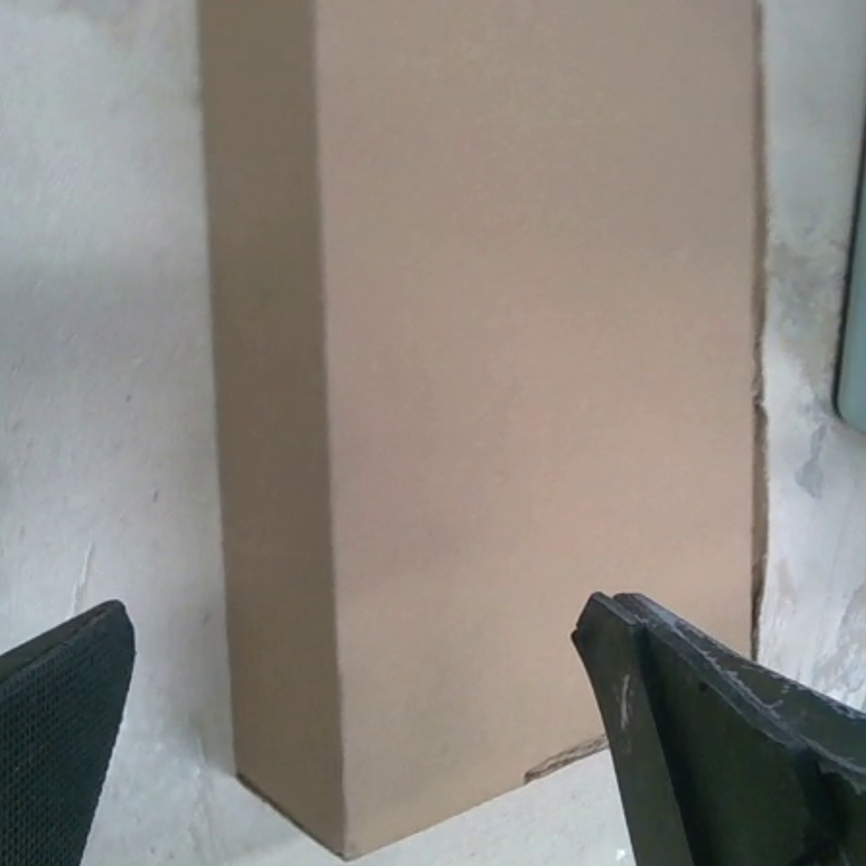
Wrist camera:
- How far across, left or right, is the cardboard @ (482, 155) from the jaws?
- 2.5 cm to the right.
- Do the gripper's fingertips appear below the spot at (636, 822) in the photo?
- No.
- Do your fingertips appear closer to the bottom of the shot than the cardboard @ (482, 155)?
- Yes.
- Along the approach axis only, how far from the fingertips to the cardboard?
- 12.0 cm.
